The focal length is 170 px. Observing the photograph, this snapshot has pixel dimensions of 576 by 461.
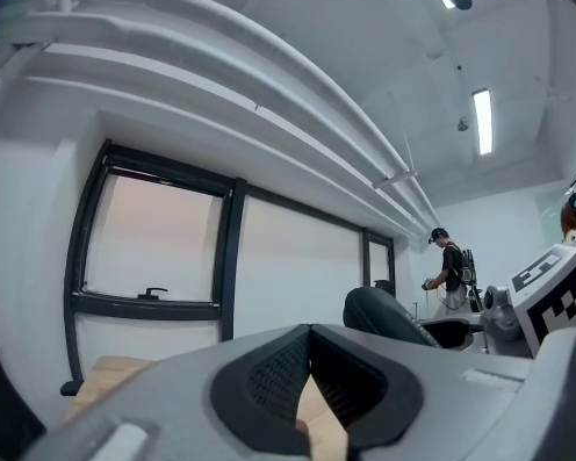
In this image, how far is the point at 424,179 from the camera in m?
3.25

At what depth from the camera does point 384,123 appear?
84.55 inches

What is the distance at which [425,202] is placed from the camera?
1796mm

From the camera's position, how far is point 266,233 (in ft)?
4.64

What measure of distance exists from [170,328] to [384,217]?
244.3 centimetres

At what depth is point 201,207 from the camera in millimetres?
1161

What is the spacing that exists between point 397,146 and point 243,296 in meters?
3.21

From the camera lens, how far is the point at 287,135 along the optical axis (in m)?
1.14

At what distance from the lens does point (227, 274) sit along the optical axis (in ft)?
3.52

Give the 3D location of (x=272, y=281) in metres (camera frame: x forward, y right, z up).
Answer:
(1.357, -0.129, -0.404)

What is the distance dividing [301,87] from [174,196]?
3.321 feet

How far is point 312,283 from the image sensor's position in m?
1.60

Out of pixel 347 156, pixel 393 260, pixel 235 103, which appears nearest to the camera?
pixel 235 103

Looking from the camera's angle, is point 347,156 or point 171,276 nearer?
point 171,276

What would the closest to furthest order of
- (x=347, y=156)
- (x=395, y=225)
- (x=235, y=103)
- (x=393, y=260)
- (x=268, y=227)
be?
(x=235, y=103), (x=347, y=156), (x=268, y=227), (x=395, y=225), (x=393, y=260)

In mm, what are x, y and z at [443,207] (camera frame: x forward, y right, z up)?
(2842, 3218, 537)

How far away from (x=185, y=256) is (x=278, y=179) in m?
0.82

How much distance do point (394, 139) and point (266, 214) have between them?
2.53 meters

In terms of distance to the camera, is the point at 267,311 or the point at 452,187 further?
the point at 452,187

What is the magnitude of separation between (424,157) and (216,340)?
4.03 meters

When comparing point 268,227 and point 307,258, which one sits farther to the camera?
point 307,258

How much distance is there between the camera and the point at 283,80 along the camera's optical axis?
31.58 inches

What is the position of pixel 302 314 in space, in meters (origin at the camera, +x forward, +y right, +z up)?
(1.458, 0.118, -0.747)
